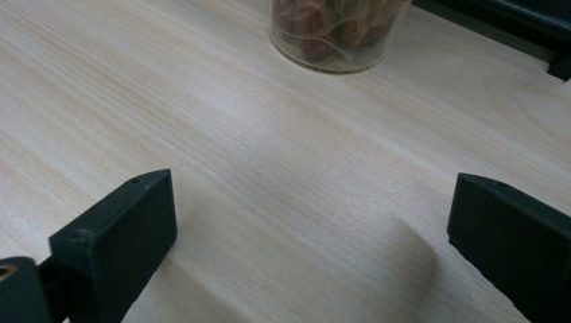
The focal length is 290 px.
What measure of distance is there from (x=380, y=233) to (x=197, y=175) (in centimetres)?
7.0

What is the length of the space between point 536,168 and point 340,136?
0.084 meters

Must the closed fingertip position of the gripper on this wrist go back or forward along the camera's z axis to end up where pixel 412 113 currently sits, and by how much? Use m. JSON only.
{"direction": "forward", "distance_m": 0.019}

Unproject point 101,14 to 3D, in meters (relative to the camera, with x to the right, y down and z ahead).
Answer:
(-0.094, -0.075, 0.148)

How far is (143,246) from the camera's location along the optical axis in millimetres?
66

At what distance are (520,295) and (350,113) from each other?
0.084m

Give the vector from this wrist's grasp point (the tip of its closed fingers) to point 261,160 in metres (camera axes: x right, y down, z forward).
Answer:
(-0.018, -0.007, 0.002)

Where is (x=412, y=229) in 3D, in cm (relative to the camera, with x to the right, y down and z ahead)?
(4.6, 2.5, 10.5)

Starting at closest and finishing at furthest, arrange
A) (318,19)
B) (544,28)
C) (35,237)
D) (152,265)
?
(152,265)
(35,237)
(318,19)
(544,28)

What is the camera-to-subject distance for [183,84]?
130 mm

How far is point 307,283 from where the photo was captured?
93 mm

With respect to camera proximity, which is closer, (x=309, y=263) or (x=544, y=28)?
(x=309, y=263)

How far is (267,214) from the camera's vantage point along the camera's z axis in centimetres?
10.3

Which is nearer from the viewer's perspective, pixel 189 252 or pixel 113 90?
pixel 189 252

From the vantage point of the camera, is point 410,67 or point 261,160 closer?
point 261,160

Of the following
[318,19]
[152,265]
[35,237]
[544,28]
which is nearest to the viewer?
[152,265]

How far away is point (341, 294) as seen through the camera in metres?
0.093

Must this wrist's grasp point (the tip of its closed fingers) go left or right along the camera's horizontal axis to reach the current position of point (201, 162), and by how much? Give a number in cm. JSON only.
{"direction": "left", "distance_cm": 4.1}

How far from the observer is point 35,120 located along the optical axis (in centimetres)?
11.5

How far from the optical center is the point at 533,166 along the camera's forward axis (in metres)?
0.123

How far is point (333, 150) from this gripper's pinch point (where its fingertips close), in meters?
0.016

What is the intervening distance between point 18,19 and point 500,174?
0.232 m

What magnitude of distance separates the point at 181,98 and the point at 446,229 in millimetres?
117

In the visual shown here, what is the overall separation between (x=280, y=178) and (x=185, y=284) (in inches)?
1.89

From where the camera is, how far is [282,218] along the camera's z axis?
0.103 metres

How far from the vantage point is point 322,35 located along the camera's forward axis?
125 mm

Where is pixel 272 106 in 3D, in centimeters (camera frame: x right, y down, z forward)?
(-0.5, -2.3, 12.7)
